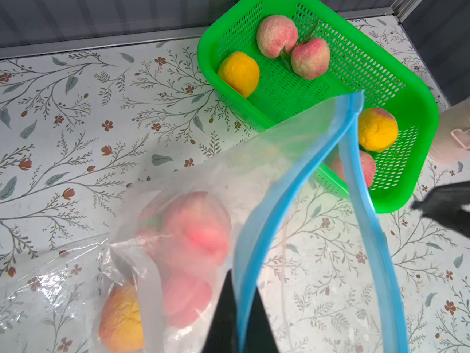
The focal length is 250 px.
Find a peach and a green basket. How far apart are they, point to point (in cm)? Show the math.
Peach: pixel (277, 32), depth: about 43.5 cm
Green basket: pixel (364, 68), depth: about 46.1 cm
Gap across the image: about 17.6 cm
Depth gap = 46.1 - 43.5 = 2.6 cm
Total distance = sqrt(gap across the image^2 + depth gap^2) = sqrt(17.6^2 + 2.6^2) = 17.8 cm
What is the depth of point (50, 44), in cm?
41.9
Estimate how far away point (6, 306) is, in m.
0.292
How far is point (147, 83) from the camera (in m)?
0.430
